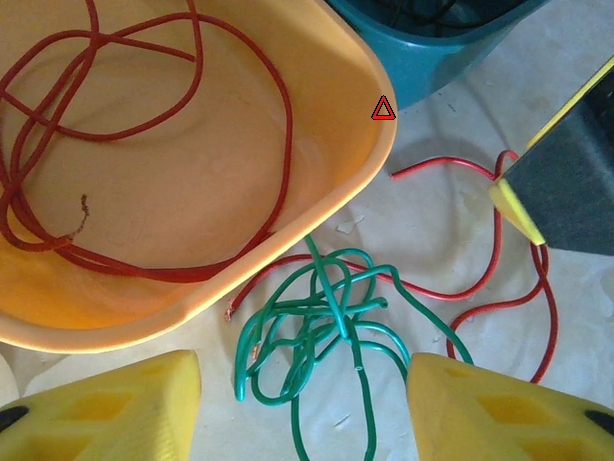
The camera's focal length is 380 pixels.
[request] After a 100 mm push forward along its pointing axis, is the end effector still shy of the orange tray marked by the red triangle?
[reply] No
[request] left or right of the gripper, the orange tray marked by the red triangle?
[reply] right
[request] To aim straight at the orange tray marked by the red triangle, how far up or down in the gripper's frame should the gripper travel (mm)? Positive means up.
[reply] +52
